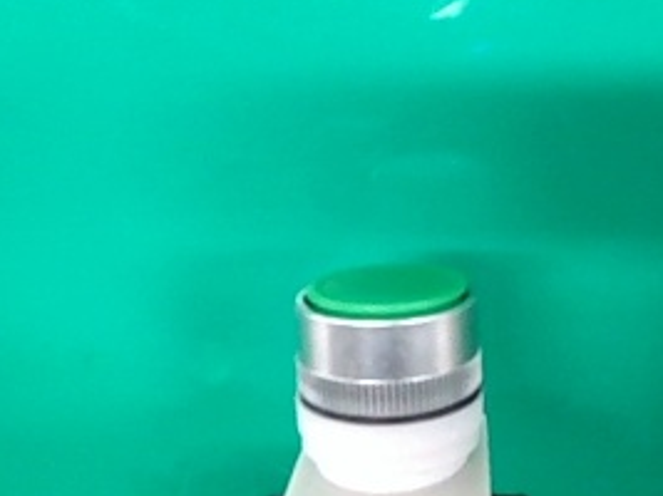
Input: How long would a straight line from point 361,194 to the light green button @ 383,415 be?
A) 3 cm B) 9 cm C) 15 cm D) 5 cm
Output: D)
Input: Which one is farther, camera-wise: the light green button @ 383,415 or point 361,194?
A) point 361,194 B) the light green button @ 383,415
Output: A)
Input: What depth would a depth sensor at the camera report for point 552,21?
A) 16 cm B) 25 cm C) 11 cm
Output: A)
